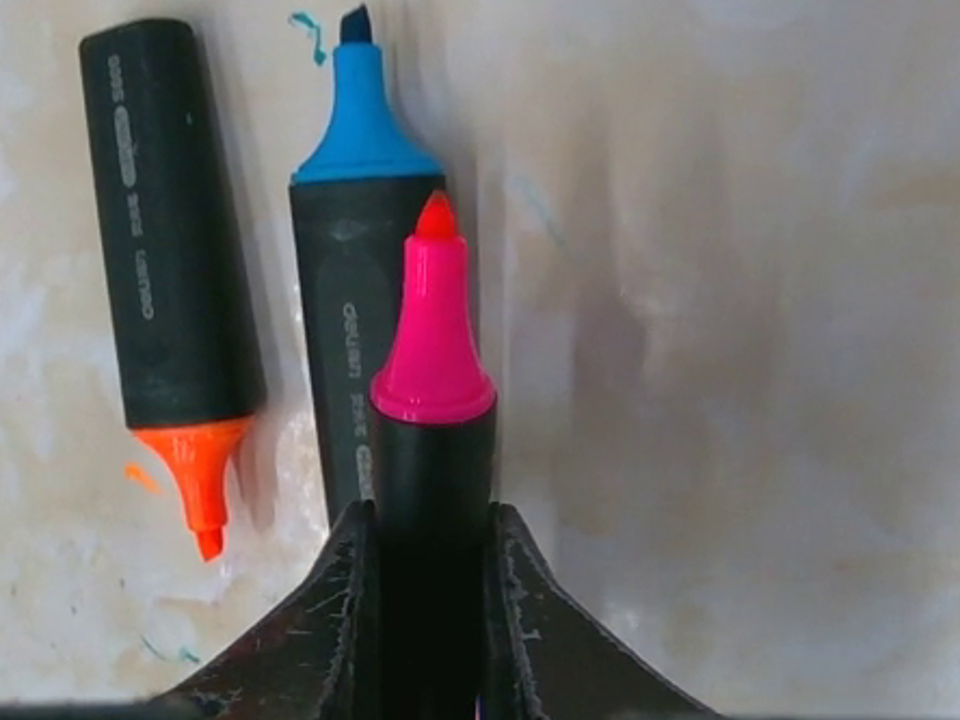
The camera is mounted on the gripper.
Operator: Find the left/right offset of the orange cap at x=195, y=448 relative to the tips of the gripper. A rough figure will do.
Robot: Close to 5cm to the left.
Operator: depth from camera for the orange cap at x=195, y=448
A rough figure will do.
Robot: Somewhere near 17cm.
